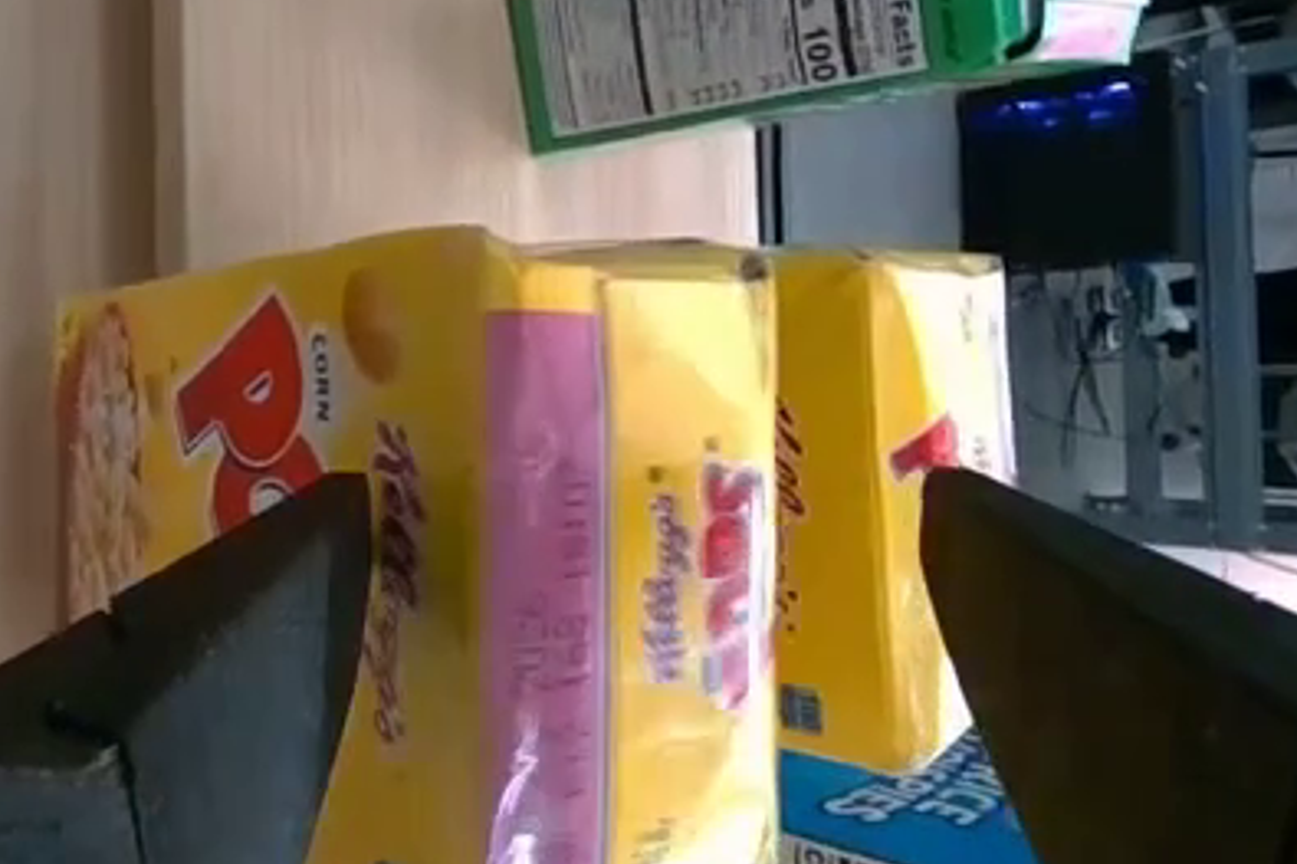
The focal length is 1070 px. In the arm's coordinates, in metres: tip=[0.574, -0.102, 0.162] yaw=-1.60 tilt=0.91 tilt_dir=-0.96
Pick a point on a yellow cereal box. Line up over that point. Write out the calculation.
Yellow cereal box: pixel (425, 477)
Where the gripper would land: (665, 506)
Error right in the image ~ -0.020 m
Error up in the image ~ 0.002 m
Image right, in the arm's axes = (cos(yaw), sin(yaw)) = (cos(-1.60), sin(-1.60)) = (-0.029, -1.000)
Image up, in the arm's axes = (-sin(yaw), cos(yaw)) = (1.000, -0.029)
Move = error right * image right + error up * image up = -0.020 * (-0.029, -1.000) + 0.002 * (1.000, -0.029) = (0.003, 0.020) m
Target = tip + move = (0.574, -0.102) + (0.003, 0.020) = (0.577, -0.082) m
Distance to move = sqrt(0.003**2 + 0.020**2) = 0.02022 m
Already lined up (within 0.02 m)? 0.02022 >= 0.02, so no
